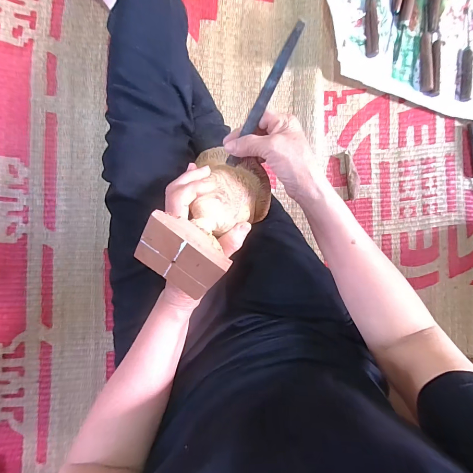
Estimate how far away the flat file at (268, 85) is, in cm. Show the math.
Opposite edges: (299, 20), (232, 165)
Actual size ~ 17.8 cm
Size in the image = sqrt((299 - 232)**2 + (165 - 20)**2) = 160 px
Focal length ~ 290 px
Distance = focal length * actual size / size in the image = 290 * 17.8 / 160 = 32.3 cm
